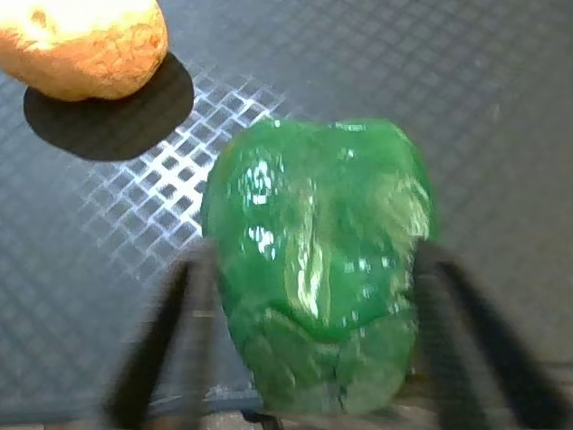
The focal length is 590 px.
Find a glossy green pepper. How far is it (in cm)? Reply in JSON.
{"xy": [318, 216], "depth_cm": 16.6}
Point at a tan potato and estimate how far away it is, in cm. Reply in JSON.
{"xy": [71, 26], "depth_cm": 25.5}
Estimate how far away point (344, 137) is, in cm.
18.1
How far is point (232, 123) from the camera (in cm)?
27.5
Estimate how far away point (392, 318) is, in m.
0.157
